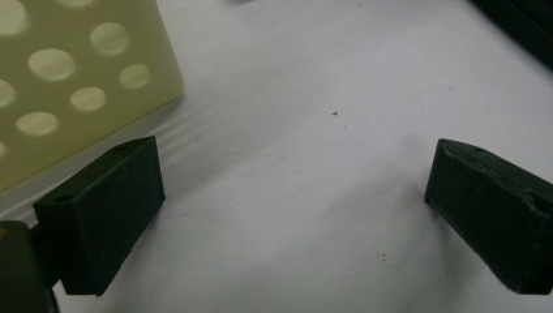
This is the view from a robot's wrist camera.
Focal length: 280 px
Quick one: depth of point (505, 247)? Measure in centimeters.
6.0 cm
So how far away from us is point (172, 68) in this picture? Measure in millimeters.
99 mm
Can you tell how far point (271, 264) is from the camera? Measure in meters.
0.088 m
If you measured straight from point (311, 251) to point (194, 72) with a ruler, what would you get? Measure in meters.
0.084 m
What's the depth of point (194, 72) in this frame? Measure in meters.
0.119 m
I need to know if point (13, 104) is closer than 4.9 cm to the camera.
No
